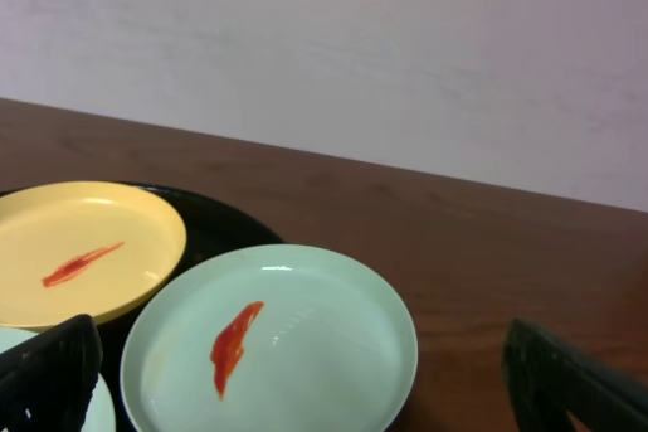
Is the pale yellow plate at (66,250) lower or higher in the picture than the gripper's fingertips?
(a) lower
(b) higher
b

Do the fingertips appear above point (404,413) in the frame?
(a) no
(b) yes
b

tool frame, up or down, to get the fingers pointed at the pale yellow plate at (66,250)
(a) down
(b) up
a

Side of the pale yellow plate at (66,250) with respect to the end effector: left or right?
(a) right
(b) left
b

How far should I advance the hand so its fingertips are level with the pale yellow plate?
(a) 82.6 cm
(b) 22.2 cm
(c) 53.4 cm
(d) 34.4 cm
b

